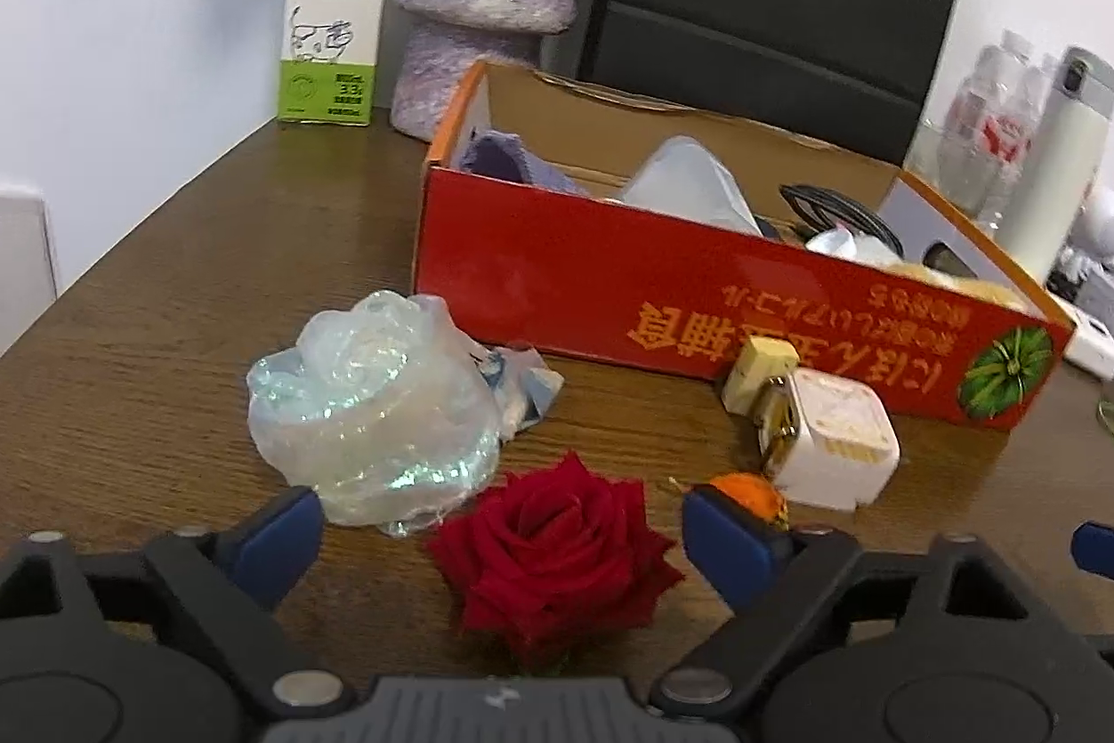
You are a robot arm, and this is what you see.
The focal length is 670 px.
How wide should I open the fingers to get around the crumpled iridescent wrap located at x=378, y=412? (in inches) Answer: 2.3 inches
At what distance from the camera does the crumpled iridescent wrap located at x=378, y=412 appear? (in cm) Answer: 15.7 centimeters
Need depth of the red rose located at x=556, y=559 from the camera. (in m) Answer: 0.151 meters
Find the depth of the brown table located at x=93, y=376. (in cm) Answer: 21.4 centimeters
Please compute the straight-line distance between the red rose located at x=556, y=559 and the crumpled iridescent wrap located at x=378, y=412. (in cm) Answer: 5.5 centimeters
